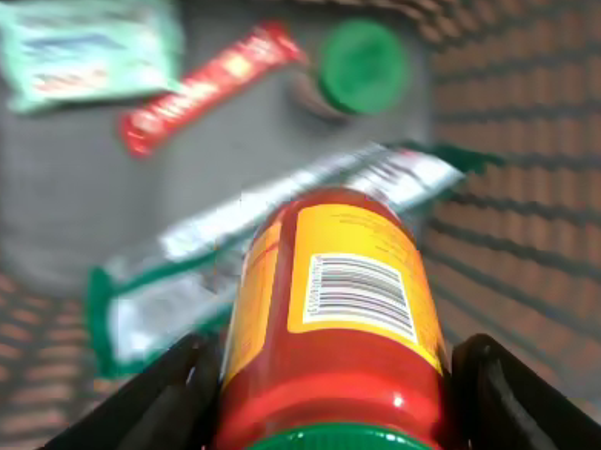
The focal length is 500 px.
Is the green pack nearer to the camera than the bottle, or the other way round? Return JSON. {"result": "bottle"}
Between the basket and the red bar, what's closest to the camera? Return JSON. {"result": "basket"}
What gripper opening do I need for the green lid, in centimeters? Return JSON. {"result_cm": 6.8}
